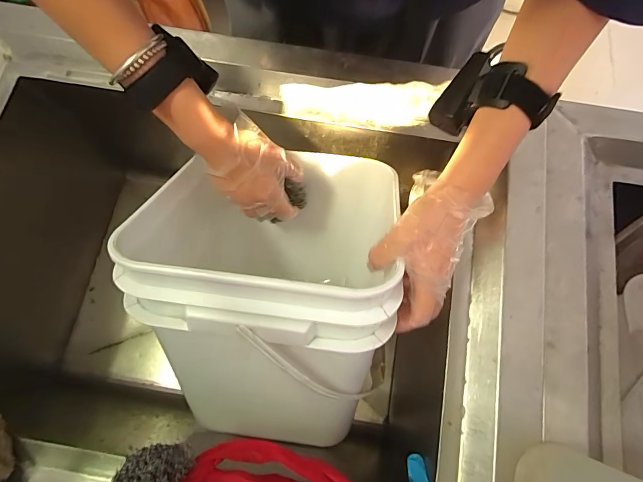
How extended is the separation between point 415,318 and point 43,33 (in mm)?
531

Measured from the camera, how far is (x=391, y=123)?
0.42 metres

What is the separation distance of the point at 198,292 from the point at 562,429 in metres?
0.34

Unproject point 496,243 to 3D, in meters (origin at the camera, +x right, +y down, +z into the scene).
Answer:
(0.181, 0.002, 0.368)

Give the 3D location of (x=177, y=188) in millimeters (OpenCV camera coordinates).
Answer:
(-153, -56, 391)

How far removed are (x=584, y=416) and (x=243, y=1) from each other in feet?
1.89

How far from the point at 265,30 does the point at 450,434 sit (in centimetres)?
51.2

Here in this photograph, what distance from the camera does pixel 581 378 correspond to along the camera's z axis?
331 millimetres

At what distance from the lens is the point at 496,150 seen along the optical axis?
11.12 inches

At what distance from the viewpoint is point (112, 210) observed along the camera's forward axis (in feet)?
2.14

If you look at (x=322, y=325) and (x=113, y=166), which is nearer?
(x=322, y=325)

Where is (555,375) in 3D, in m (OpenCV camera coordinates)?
(0.216, 0.124, 0.328)

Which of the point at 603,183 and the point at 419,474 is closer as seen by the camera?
the point at 419,474

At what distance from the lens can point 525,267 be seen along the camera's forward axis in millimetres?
355

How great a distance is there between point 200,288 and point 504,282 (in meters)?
0.28

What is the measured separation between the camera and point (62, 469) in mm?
331

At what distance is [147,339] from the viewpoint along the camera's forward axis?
0.61m

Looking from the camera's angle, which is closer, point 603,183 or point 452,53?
point 603,183

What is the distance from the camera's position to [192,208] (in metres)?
0.43

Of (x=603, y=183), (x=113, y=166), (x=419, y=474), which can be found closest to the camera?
(x=419, y=474)

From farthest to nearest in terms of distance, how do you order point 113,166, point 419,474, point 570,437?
point 113,166
point 419,474
point 570,437

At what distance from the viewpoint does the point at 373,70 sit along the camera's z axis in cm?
41.6

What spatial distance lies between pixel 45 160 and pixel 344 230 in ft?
1.36
